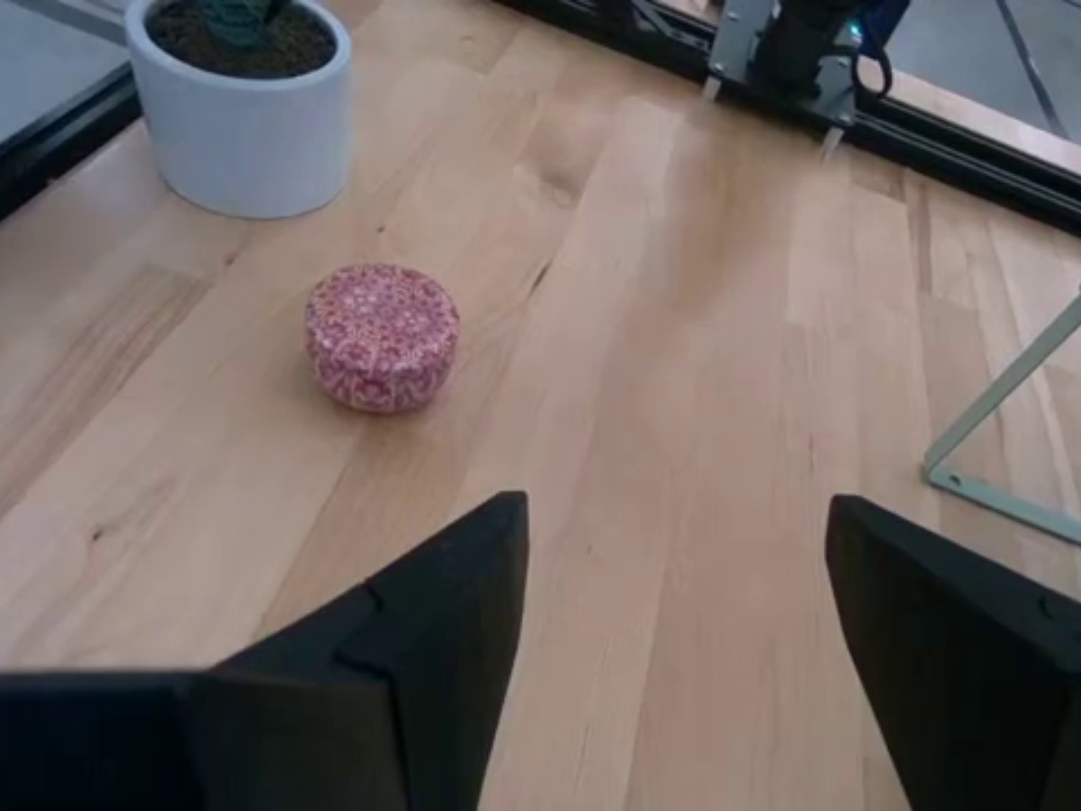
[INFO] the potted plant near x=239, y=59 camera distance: 33 cm
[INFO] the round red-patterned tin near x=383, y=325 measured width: 6 cm
